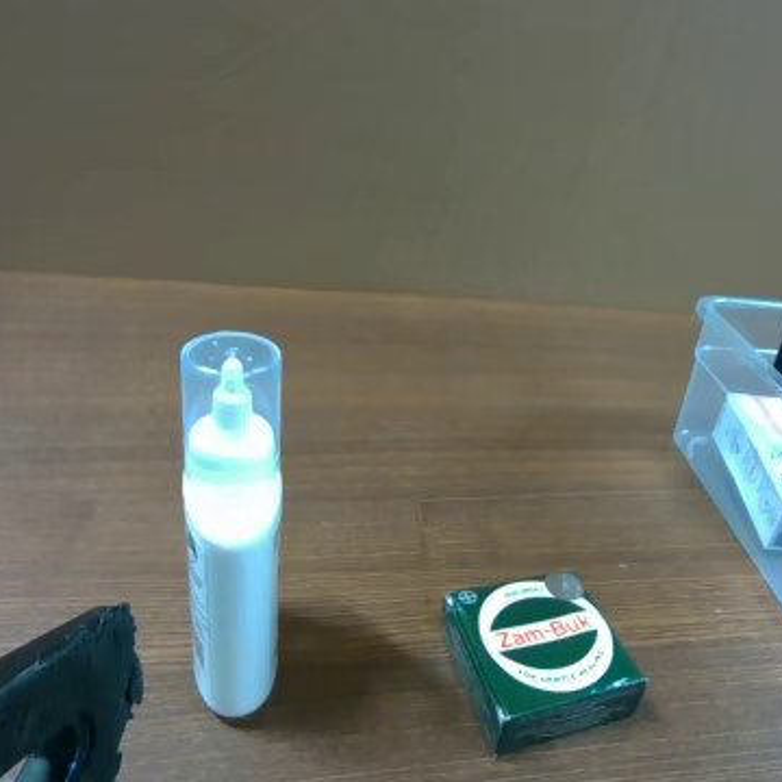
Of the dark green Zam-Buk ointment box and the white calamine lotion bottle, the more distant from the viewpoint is the dark green Zam-Buk ointment box.
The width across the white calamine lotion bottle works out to 2.7 cm.
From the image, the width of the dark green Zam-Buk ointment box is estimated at 6.4 cm.
